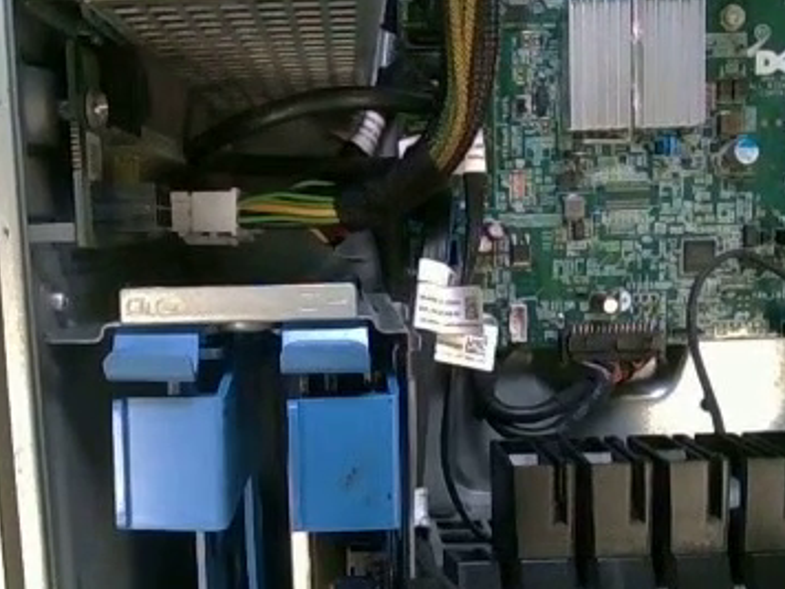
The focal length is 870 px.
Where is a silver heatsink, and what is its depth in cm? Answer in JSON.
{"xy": [636, 43], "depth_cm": 28.1}
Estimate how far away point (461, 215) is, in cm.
24.8
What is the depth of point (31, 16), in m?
0.156
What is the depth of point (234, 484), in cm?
17.5
